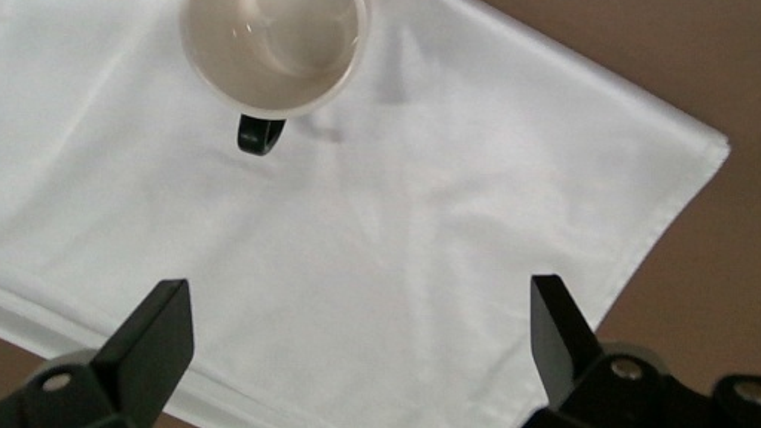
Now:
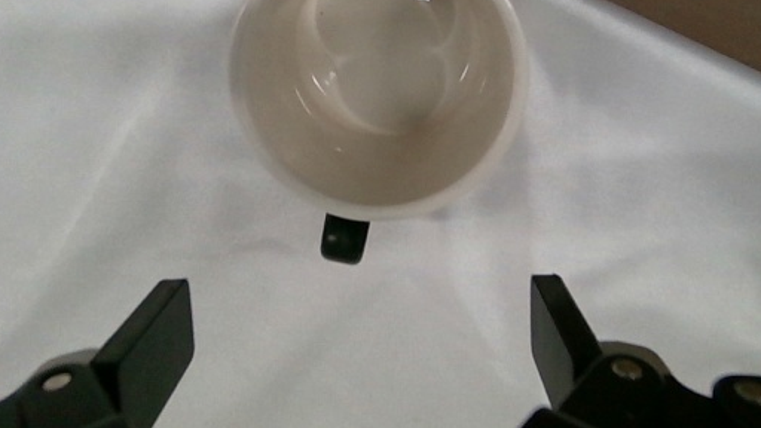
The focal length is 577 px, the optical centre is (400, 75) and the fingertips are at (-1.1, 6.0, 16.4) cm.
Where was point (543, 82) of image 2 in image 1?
[414, 47]
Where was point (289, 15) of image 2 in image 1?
out of view
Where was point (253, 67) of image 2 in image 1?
[201, 19]
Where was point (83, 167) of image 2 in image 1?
[81, 87]
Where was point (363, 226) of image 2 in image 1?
[268, 130]
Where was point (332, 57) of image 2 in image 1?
[264, 18]
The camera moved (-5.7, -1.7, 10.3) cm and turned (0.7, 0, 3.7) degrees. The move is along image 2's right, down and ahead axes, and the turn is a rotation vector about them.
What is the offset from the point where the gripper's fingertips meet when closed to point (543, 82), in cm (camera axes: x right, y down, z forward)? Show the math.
Match in image 1: (414, 47)
Lens distortion: small
Corrected for the turn = (414, 47) rotated by (-0.7, 0, -3.7) degrees = (412, 53)
Disparity in x = 412 - 543 = -131 px
Pixels from centre = 412 - 400 = 12 px
Depth = (focal length × move right - pixels from centre × move ahead) / disparity = (577 × (-5.7) - 12 × 10.3) / (-131) = (-3288.9 - 123.6) / (-131) = -3412.5 / (-131) = 26.0 cm
Right of the camera = (x - centre x) × depth / focal length = (543 - 400) × 26.0 / 577 = 6.4 cm
Down from the camera = (y - centre y) × depth / focal length = (82 - 75) × 26.0 / 577 = 0.3 cm
Offset = (right, down, depth) - fingertips = (6.4, 0.3, 26.0) - (-1.1, 6.0, 16.4) = (7.5, -5.7, 9.6) cm
Is that point where the fingertips would close? no
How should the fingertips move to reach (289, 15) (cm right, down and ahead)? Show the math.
Match in image 1: out of view, so can't triangulate
Depth ≈ 25.1 cm
Right of the camera = (x - centre x) × depth / focal length = (289 - 400) × 25.1 / 577 = -4.8 cm
Down from the camera = (y - centre y) × depth / focal length = (15 - 75) × 25.1 / 577 = -2.6 cm
Offset = (right, down, depth) - fingertips = (-4.8, -2.6, 25.1) - (-1.1, 6.0, 16.4) = (-3.7, -8.6, 8.7) cm
Is that point where the fingertips would close? no
